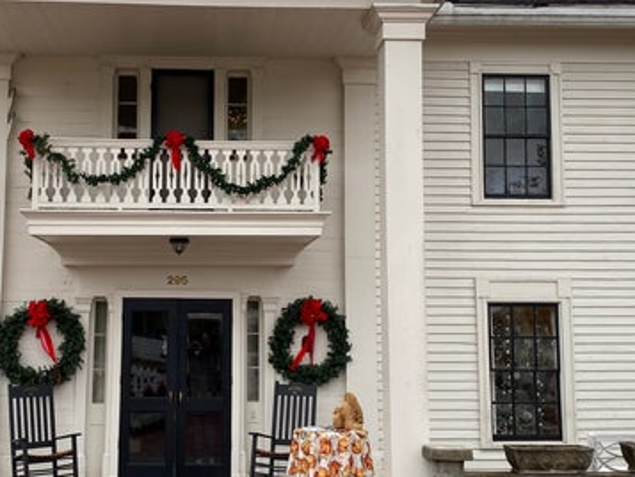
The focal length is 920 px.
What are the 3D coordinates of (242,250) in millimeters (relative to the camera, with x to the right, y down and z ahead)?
(-902, 139, 11049)

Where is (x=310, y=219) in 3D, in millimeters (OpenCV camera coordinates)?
(-82, -203, 10058)

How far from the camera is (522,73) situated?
38.9 ft

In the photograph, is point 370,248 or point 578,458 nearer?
point 578,458

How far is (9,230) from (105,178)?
1.92 metres

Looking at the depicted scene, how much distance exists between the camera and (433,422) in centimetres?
1128

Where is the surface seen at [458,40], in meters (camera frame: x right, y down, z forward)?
(1.75, -2.49, 11.74)

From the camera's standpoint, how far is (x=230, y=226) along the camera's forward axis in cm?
996

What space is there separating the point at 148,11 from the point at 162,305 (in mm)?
3520

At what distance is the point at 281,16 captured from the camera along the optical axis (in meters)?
9.87

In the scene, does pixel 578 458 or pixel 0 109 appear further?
pixel 0 109

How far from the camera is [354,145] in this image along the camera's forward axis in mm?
11521

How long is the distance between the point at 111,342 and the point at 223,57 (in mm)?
3790

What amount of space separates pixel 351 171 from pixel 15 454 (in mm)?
5186

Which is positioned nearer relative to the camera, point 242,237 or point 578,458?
point 578,458

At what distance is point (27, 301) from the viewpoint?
10.9 m

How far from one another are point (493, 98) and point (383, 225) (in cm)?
364

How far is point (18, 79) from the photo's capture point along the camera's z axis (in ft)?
36.7

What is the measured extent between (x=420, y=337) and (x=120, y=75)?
5.26 meters

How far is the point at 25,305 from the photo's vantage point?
1084 centimetres

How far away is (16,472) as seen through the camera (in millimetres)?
10103
